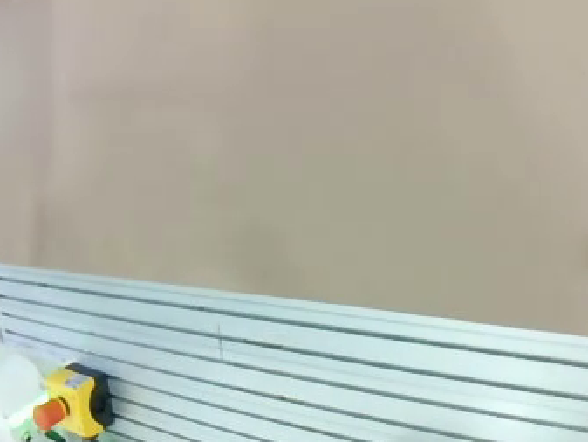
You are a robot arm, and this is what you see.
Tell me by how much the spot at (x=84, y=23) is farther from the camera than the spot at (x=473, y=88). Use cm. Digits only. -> 15.6
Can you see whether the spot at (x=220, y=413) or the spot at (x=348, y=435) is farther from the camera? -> spot at (x=220, y=413)
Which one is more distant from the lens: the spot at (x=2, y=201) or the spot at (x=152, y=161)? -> spot at (x=2, y=201)
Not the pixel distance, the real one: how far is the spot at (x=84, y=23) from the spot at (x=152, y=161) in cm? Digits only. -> 13.9
